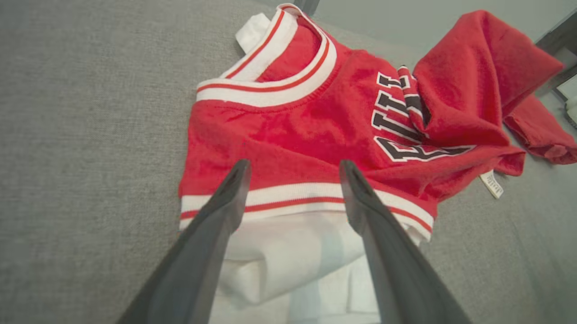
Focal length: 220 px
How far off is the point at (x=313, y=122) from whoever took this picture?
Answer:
153 millimeters
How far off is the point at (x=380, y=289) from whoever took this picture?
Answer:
63 millimeters
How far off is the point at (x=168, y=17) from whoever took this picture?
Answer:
189 millimeters
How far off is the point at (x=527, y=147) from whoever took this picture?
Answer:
321 millimeters
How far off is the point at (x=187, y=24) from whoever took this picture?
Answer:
190 millimeters
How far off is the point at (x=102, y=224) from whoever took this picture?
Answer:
98 millimeters
